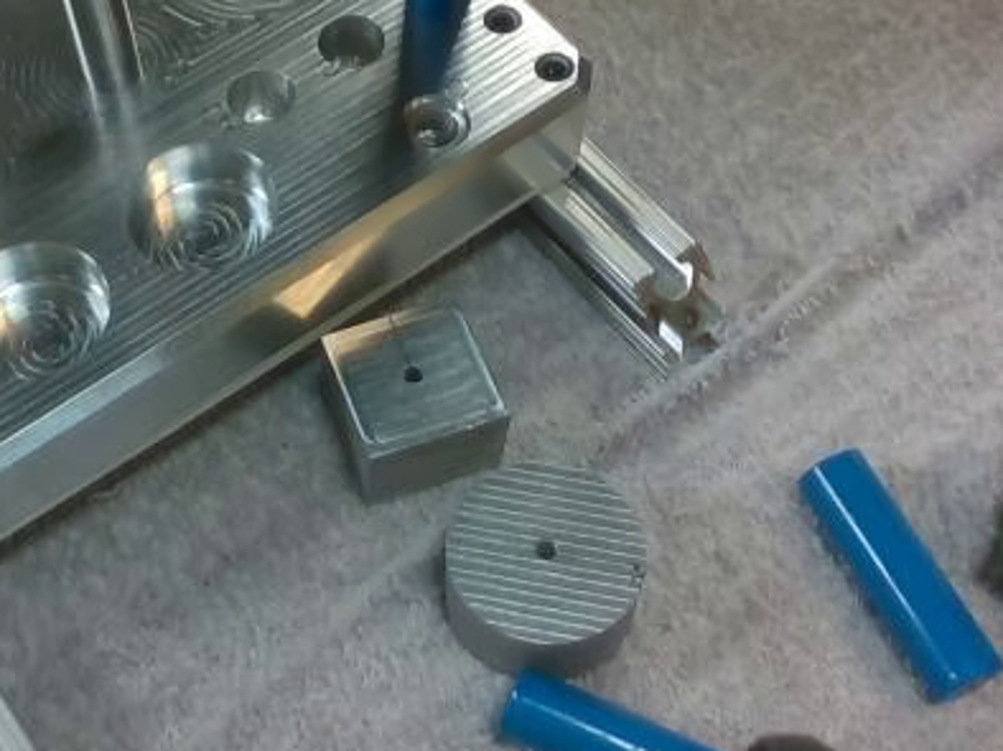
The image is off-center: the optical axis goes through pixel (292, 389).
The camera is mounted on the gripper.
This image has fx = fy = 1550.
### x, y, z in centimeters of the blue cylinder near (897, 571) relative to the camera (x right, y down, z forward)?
15.0, 4.5, 38.7

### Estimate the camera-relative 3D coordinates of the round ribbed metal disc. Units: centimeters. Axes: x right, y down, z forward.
6.3, 3.7, 38.2

